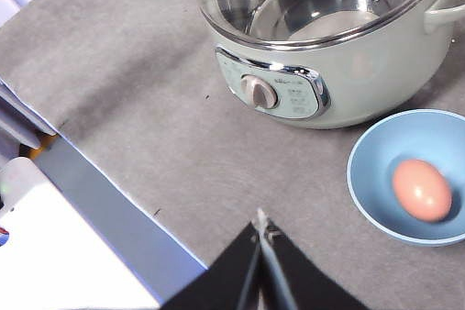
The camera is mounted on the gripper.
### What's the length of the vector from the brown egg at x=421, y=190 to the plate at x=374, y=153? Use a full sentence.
As the crow flies, the brown egg to the plate is 2.0 inches.

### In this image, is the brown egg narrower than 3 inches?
yep

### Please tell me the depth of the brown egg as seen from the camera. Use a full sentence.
Seen from the camera, the brown egg lies at a depth of 13.5 inches.

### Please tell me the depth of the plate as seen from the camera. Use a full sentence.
From where the picture was taken, the plate is about 14.7 inches away.

